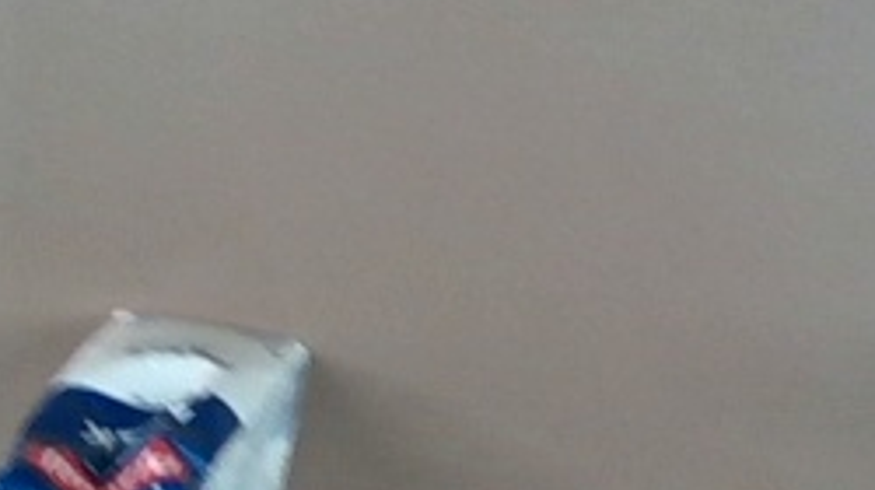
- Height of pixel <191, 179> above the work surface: 0 mm
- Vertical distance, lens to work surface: 508 mm
